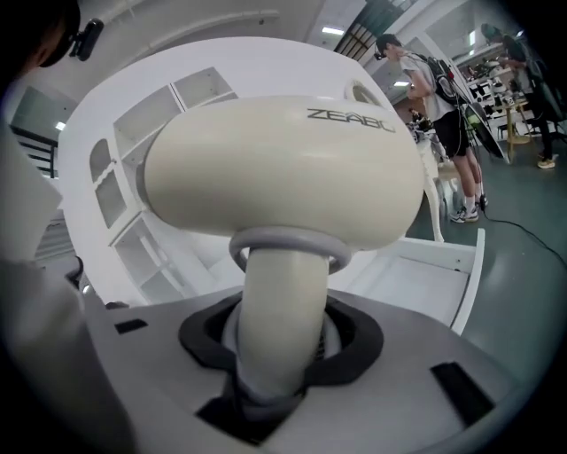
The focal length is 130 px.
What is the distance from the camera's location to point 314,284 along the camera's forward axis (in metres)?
0.066

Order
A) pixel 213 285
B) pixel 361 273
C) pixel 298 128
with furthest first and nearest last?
1. pixel 213 285
2. pixel 361 273
3. pixel 298 128

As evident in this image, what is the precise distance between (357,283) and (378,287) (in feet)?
0.228

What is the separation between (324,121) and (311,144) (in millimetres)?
16

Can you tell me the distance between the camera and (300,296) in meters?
0.062

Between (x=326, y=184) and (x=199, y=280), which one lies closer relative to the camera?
(x=326, y=184)

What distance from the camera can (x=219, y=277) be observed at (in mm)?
741

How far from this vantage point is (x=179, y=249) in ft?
1.899

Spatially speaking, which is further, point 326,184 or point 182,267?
point 182,267

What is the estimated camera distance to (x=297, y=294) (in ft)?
0.204

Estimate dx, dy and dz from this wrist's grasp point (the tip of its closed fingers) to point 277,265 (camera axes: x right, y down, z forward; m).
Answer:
(0.004, -0.032, -0.042)

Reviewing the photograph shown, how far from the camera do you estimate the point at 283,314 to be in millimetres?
60

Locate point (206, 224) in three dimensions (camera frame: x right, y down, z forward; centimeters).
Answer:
(-4.6, 0.1, 7.5)

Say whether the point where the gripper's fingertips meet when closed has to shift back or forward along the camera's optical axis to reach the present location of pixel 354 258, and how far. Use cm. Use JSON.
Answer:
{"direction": "forward", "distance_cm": 25.8}

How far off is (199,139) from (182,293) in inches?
38.43

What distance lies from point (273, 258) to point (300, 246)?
1.5 cm

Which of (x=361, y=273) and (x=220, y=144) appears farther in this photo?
(x=361, y=273)

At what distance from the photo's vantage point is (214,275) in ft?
2.413

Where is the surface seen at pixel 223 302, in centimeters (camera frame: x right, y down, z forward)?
(-3.7, 5.0, 7.2)

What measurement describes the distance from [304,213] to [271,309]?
5.1 centimetres

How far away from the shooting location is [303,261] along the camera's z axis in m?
0.065

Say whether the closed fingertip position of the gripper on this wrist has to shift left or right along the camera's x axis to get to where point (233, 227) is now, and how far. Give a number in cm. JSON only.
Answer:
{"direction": "left", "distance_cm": 2.1}

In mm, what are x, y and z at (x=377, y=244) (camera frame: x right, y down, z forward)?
(60, 14, 75)

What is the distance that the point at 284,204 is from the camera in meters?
0.061

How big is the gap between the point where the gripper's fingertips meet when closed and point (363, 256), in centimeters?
37.5

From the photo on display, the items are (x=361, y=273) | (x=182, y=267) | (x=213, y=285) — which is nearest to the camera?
(x=361, y=273)

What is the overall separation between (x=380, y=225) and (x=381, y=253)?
0.419 meters
